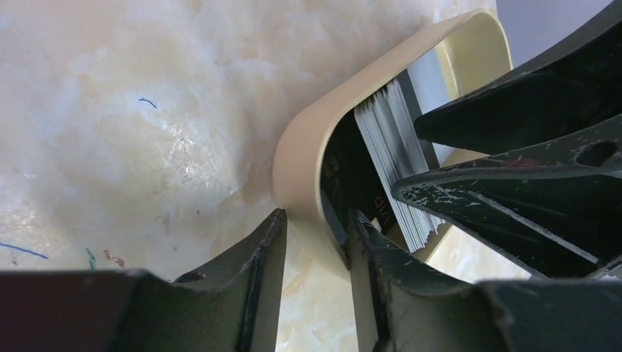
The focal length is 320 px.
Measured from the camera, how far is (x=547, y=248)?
0.125 meters

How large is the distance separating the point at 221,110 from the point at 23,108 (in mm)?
67

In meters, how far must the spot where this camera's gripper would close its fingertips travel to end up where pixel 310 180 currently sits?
0.030

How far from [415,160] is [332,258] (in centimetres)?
6.8

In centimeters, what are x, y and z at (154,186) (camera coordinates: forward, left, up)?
(12.9, 6.6, -0.4)

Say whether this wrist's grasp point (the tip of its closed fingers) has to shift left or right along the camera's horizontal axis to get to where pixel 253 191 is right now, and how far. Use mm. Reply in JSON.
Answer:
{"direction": "left", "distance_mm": 31}

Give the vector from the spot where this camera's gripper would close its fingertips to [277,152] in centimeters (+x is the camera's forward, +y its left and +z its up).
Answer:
(0.3, 1.8, 3.0)

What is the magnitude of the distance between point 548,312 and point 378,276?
50 mm

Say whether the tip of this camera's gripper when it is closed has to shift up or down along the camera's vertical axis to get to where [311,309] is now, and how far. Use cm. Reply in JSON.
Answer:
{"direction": "down", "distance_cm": 5.8}

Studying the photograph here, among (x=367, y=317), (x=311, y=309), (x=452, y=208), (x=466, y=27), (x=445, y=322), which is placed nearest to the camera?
(x=445, y=322)

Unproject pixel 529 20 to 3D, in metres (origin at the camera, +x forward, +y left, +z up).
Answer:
(0.304, -0.207, 0.152)

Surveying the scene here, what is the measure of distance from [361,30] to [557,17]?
10.28 inches

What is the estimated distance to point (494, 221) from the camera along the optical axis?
0.437 feet

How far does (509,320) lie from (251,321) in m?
0.056

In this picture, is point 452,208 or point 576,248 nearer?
point 576,248

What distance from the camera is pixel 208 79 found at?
0.453 ft

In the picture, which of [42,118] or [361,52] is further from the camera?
[361,52]

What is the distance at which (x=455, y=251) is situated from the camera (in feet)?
0.896

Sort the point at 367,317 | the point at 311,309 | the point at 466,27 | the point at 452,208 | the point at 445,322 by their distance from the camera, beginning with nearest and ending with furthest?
the point at 445,322 → the point at 367,317 → the point at 452,208 → the point at 311,309 → the point at 466,27

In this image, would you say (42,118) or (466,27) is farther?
(466,27)

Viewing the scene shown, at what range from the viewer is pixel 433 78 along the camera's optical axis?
226 mm

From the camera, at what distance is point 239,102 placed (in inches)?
5.80

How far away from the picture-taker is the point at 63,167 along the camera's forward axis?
11.1cm

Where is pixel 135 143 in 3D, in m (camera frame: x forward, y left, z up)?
(0.123, 0.071, 0.013)

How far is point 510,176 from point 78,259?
0.518 ft

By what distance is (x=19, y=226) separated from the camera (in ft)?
0.345

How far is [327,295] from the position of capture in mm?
190
